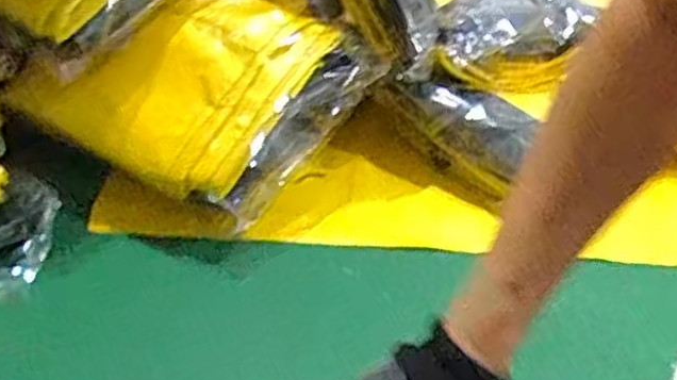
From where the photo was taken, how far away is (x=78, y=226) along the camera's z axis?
0.760 meters

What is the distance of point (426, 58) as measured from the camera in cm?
82.0

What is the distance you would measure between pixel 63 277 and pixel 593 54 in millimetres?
473

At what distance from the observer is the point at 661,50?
0.401 m

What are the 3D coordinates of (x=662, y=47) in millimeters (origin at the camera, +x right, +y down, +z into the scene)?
(162, -71, 400)

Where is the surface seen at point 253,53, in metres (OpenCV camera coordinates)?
(-0.078, -0.126, 0.751)

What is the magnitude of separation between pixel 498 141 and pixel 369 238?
0.177 metres

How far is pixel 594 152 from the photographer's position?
42.3cm

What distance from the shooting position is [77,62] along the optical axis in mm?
732

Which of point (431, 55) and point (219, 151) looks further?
point (431, 55)

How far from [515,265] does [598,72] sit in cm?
11.2

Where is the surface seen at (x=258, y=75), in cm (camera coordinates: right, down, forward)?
(-7.4, -10.6, 74.7)

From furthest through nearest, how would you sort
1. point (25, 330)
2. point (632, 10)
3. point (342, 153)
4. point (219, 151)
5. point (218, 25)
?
point (342, 153) > point (218, 25) > point (219, 151) > point (25, 330) > point (632, 10)

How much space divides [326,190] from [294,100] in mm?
121

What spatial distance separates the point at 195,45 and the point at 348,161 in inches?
8.17

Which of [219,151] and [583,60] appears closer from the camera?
[583,60]

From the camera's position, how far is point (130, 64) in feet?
2.475

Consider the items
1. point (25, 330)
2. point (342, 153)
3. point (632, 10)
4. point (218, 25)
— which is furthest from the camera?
point (342, 153)

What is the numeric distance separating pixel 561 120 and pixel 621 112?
31 millimetres

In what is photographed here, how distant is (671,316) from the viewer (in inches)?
29.79

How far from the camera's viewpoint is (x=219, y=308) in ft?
2.272

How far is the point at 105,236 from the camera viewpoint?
73.7 centimetres

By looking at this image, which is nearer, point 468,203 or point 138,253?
point 138,253
